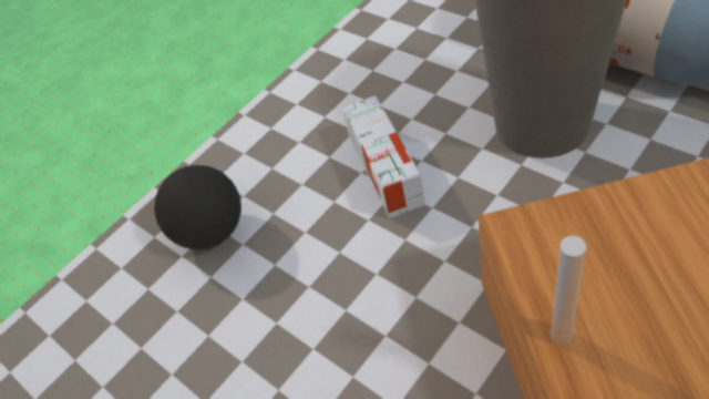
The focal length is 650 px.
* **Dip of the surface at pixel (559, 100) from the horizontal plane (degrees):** 84°
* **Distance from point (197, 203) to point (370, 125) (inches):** 3.8 inches
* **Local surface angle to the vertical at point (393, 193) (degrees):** 0°
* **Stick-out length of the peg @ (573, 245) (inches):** 2.1 inches
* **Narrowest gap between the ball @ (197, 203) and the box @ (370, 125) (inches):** 2.6 inches
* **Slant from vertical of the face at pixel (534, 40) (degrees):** 6°
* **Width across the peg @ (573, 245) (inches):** 0.3 inches
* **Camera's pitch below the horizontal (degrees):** 50°
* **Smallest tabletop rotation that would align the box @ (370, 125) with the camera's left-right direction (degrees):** 71°
